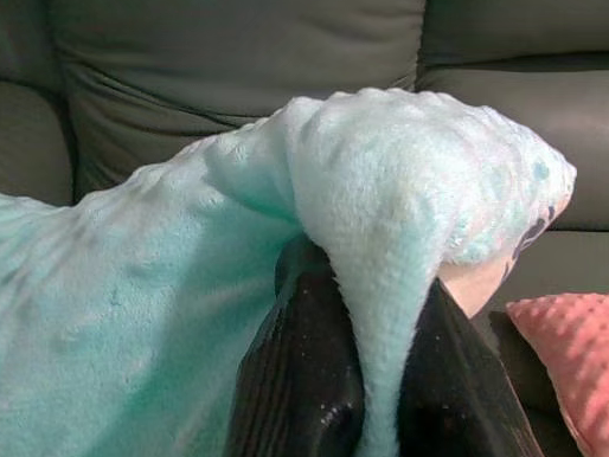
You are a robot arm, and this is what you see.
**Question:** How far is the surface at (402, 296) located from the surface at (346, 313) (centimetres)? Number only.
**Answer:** 0.8

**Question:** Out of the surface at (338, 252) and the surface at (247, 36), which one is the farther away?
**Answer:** surface at (247, 36)

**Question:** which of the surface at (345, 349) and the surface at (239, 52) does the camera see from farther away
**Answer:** surface at (239, 52)

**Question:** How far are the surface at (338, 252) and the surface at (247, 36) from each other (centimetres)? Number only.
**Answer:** 59.7

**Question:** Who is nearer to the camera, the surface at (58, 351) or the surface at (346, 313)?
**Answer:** surface at (346, 313)

